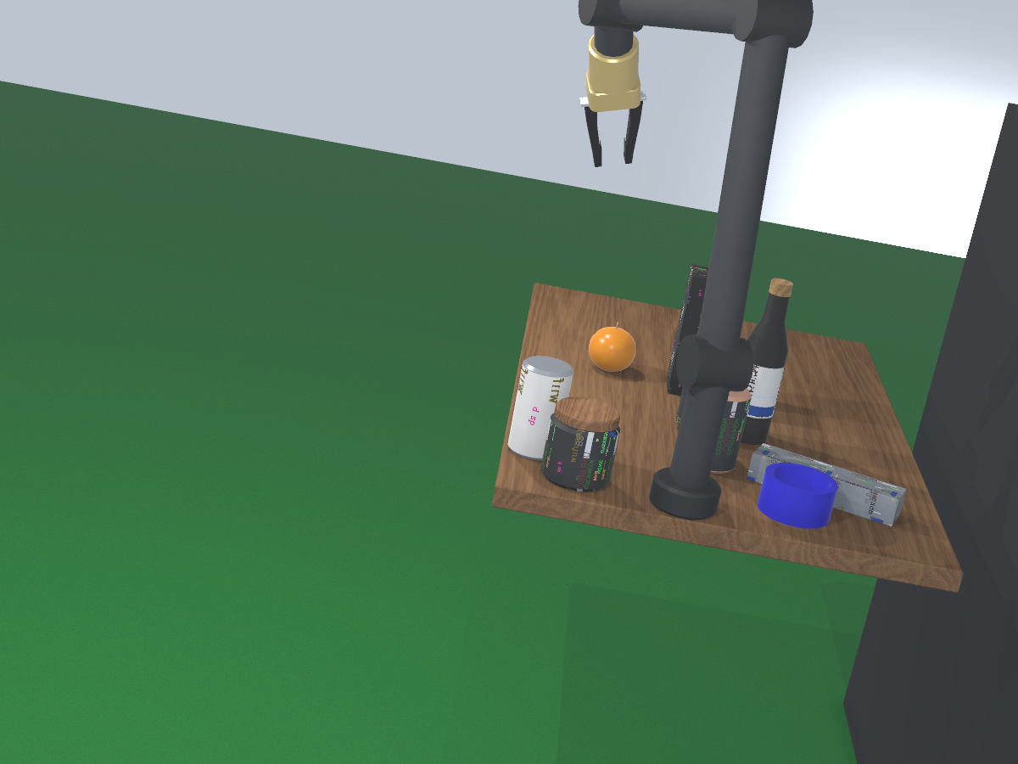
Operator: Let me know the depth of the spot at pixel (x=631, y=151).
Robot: 2.33 metres.
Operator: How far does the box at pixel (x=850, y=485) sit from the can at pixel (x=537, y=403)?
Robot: 0.42 metres.
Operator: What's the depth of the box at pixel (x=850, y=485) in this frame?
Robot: 2.15 metres.
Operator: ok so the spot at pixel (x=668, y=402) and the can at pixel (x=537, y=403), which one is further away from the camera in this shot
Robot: The spot at pixel (x=668, y=402).
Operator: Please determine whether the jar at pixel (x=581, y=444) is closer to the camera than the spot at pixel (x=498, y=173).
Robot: Yep.
